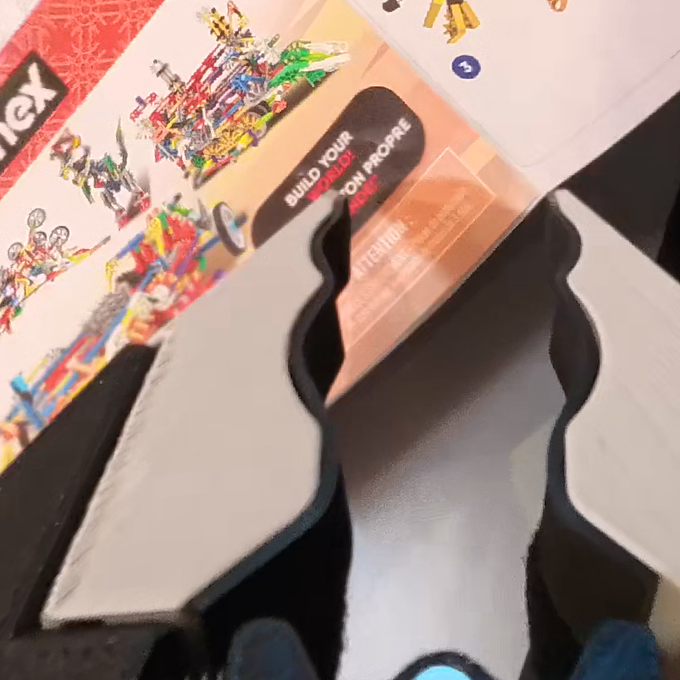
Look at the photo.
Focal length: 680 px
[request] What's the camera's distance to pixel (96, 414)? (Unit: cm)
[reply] It's roughly 8.9 cm from the lens.
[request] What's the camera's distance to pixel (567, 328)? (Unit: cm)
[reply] It's roughly 10.1 cm from the lens.
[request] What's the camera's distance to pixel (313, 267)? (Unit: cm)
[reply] It's roughly 11.0 cm from the lens.
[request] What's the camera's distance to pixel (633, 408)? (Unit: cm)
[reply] It's roughly 7.9 cm from the lens.
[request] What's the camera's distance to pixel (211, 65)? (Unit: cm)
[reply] It's roughly 17.7 cm from the lens.
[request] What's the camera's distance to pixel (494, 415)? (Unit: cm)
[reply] It's roughly 23.6 cm from the lens.
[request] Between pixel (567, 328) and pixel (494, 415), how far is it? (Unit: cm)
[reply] About 13.9 cm apart.
